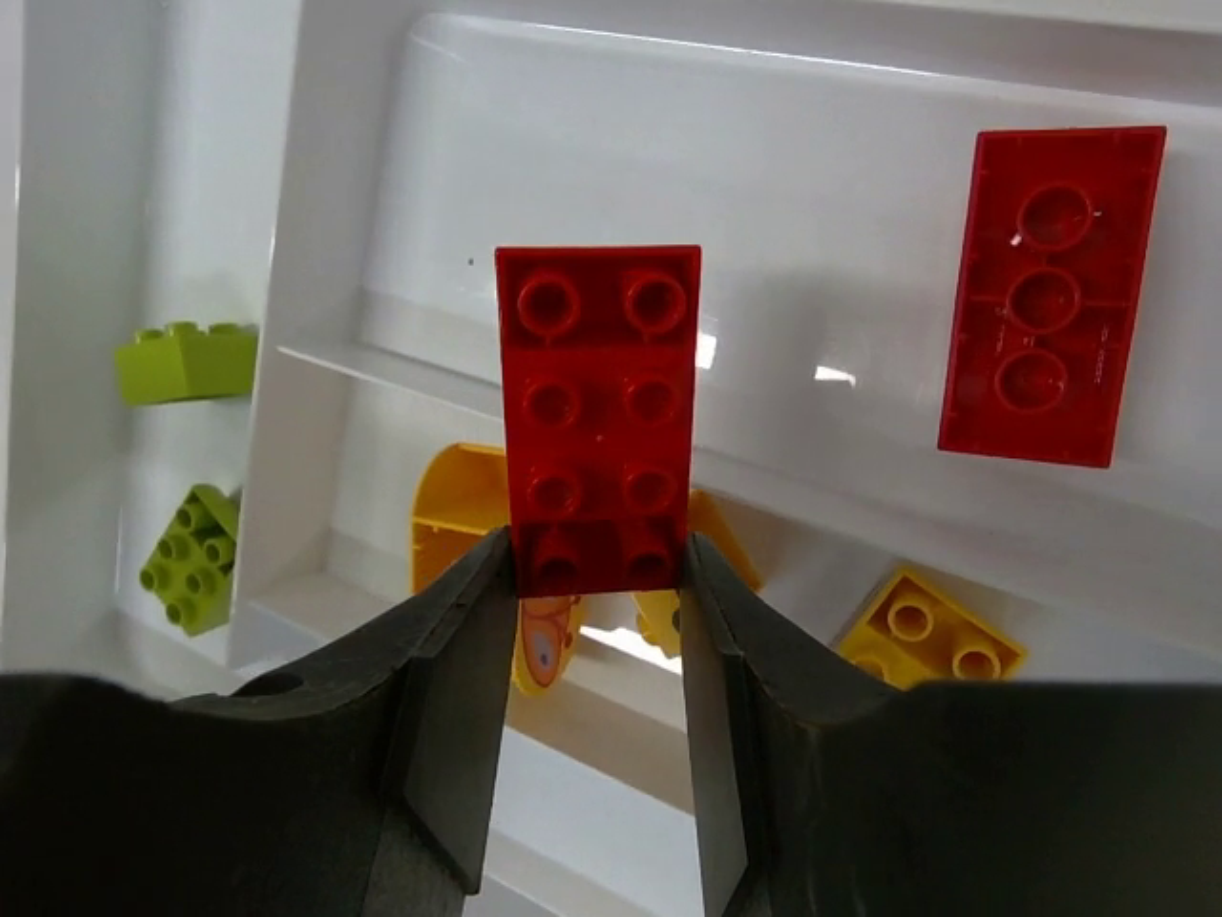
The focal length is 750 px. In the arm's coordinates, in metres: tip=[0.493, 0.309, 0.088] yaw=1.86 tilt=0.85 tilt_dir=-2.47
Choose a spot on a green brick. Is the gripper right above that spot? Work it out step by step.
Green brick: at (176, 363)
Where the gripper would land: (598, 549)
Offset right in the image ≈ -0.159 m
Offset up in the image ≈ 0.039 m
Image right, in the arm's axes = (cos(yaw), sin(yaw)) = (cos(1.86), sin(1.86)) = (-0.285, 0.958)
Image up, in the arm's axes = (-sin(yaw), cos(yaw)) = (-0.958, -0.285)
Move = offset right × image right + offset up × image up = -0.159 × (-0.285, 0.958) + 0.039 × (-0.958, -0.285) = (0.008, -0.163) m
Goal = tip + move = (0.493, 0.309) + (0.008, -0.163) = (0.501, 0.146) m
Length of the move = √(0.008² + (-0.163)²) = 0.163 m
Lined up (within 0.02 m)? 0.163 ≥ 0.02, so no
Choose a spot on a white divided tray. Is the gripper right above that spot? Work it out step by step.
White divided tray: at (312, 170)
Where the gripper would land: (598, 549)
Offset right in the image ≈ -0.100 m
Offset up in the image ≈ 0.091 m
Image right, in the arm's axes = (cos(yaw), sin(yaw)) = (cos(1.86), sin(1.86)) = (-0.285, 0.958)
Image up, in the arm's axes = (-sin(yaw), cos(yaw)) = (-0.958, -0.285)
Move = offset right × image right + offset up × image up = -0.100 × (-0.285, 0.958) + 0.091 × (-0.958, -0.285) = (-0.059, -0.122) m
Goal = tip + move = (0.493, 0.309) + (-0.059, -0.122) = (0.434, 0.187) m
Length of the move = √((-0.059)² + (-0.122)²) = 0.136 m
Lined up (within 0.02 m)? 0.136 ≥ 0.02, so no
